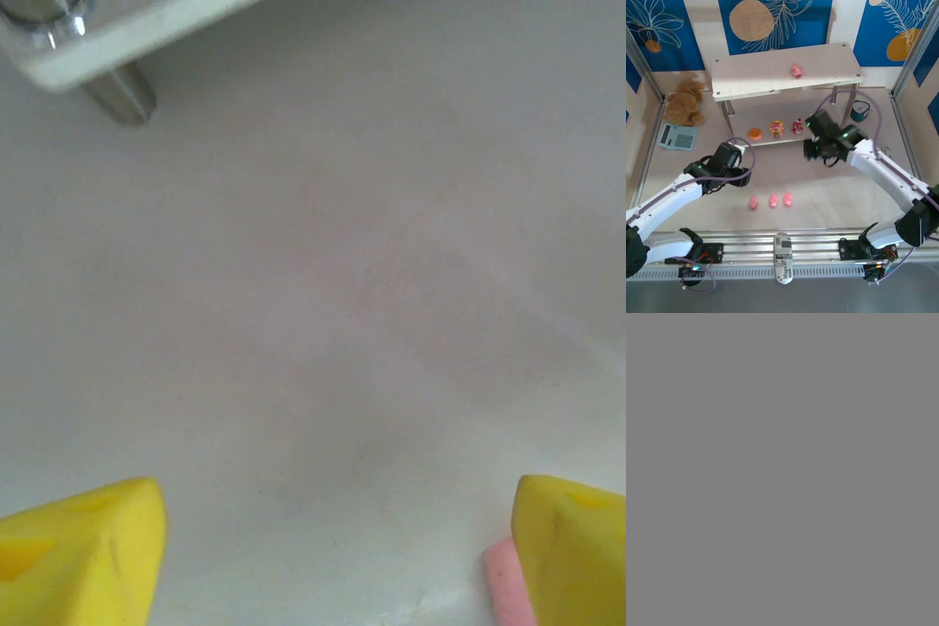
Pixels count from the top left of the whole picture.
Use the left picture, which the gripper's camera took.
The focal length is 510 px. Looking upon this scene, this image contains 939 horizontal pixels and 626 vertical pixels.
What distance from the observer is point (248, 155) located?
0.22 meters

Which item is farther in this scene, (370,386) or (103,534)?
(370,386)

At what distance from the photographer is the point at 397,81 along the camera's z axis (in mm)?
221

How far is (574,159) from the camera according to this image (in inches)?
8.40

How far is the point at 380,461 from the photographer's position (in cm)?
20.4

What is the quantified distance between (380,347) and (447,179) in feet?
0.25

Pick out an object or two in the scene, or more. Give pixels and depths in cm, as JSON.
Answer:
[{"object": "metal shelf leg", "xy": [121, 94], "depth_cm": 20.5}]

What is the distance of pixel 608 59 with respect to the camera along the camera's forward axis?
21.8cm

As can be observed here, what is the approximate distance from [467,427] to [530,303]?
0.06 metres

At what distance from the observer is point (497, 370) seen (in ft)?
0.67

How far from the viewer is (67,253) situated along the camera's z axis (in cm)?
22.0

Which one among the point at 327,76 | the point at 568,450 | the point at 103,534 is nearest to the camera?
the point at 103,534

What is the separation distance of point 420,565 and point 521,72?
0.691 feet

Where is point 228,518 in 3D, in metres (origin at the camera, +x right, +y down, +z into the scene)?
(-0.033, 0.082, 0.204)

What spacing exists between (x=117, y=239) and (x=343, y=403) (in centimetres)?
11.8

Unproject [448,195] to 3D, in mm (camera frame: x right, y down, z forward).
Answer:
(58, -50, 215)

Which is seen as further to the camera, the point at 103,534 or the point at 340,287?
the point at 340,287

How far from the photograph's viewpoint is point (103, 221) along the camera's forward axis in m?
0.22
